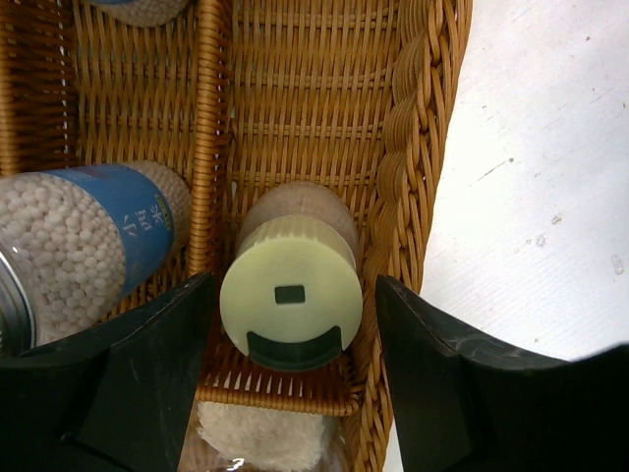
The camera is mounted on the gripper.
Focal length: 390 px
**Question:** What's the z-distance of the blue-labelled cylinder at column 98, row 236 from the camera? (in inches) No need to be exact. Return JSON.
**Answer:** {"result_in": 5}

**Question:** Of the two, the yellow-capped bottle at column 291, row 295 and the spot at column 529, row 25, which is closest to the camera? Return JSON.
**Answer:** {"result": "yellow-capped bottle at column 291, row 295"}

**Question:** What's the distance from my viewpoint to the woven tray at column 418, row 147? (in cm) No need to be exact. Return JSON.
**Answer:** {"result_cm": 17}

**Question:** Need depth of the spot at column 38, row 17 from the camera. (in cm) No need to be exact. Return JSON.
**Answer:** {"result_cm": 18}

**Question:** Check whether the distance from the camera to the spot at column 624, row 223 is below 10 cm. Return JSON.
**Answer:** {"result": false}

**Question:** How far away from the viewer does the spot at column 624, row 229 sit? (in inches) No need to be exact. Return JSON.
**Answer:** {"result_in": 9}

